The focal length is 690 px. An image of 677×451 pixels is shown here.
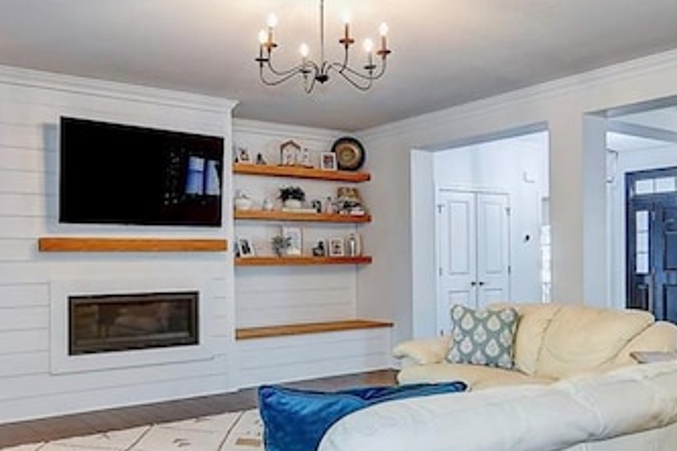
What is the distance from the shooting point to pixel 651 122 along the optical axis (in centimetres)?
645

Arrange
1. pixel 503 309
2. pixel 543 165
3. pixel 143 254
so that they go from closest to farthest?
pixel 503 309
pixel 143 254
pixel 543 165

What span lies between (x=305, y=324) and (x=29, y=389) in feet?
9.34

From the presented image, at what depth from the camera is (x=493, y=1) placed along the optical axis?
12.8ft

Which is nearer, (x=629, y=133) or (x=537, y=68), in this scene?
(x=537, y=68)

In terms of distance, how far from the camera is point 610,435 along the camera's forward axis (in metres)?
1.70

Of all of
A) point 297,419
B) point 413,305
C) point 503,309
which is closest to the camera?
point 297,419

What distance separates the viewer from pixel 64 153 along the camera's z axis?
5.43 meters

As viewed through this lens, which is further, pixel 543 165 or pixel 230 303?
pixel 543 165

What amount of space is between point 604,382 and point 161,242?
4.67m

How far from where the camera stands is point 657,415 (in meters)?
1.80

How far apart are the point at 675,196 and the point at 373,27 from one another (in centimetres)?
621

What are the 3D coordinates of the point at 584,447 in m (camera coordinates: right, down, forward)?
(0.60, 0.54, 1.65)

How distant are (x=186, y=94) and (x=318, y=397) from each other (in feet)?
15.6

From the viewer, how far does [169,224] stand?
6.00 m

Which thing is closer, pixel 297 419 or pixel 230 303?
pixel 297 419

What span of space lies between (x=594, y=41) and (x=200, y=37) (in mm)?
2585

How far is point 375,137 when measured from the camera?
7.69m

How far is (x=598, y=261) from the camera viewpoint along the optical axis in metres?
5.47

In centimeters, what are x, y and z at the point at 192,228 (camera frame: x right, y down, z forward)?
(-129, 4, 618)

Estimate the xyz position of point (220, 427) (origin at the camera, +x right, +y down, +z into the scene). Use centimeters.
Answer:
(-83, 145, 490)

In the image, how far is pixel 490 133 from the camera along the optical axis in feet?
21.0

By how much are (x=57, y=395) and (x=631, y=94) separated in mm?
4967
